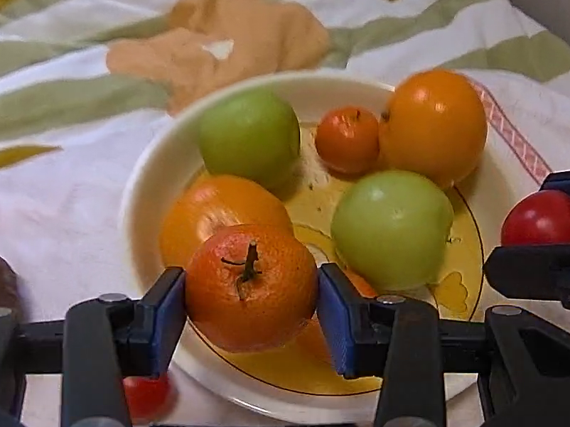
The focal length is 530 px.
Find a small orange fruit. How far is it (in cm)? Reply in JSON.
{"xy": [252, 280], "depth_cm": 13.5}
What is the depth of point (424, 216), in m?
0.219
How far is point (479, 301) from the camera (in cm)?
23.6
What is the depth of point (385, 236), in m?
0.219
